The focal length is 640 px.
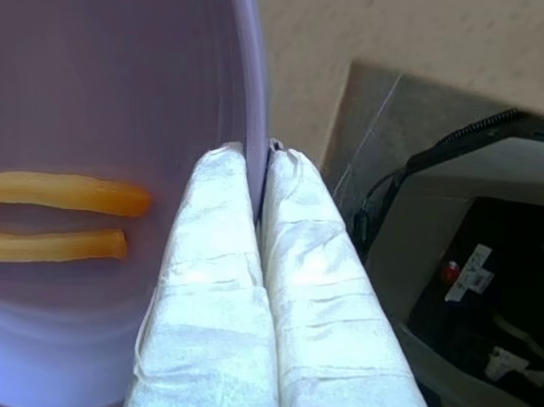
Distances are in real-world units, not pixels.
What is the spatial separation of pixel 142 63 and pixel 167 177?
0.098 feet

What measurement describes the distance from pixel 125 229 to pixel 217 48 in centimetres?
6.3

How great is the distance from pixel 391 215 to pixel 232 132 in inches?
33.76

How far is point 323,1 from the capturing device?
27.5cm

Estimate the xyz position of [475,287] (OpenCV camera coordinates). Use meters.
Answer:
(0.298, 0.124, 0.987)

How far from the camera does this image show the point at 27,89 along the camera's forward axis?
177 millimetres

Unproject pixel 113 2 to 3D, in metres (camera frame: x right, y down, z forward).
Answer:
(-0.039, -0.050, 0.153)

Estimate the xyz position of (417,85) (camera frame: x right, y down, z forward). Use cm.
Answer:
(6.2, -5.2, 28.6)

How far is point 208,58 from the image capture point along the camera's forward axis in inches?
5.53

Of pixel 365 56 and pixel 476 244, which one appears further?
pixel 476 244

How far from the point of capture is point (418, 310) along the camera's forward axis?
40.98 inches

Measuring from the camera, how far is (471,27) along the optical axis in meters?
0.26

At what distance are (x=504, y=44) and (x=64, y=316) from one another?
0.20 m

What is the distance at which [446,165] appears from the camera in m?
0.91

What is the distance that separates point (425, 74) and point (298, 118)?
0.194 feet

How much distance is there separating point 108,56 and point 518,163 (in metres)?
0.80

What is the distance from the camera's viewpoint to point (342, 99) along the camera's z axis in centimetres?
29.5

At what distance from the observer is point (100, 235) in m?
0.17

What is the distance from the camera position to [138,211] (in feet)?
0.56
